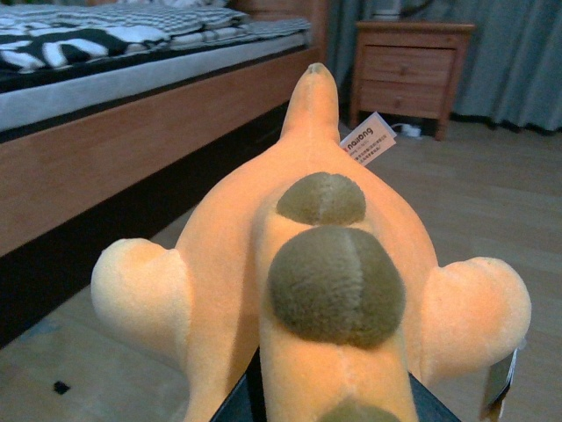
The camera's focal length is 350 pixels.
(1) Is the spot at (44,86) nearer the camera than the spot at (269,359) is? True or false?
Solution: false
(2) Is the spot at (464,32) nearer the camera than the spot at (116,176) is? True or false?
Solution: false
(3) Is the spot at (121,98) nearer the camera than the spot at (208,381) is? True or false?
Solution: false
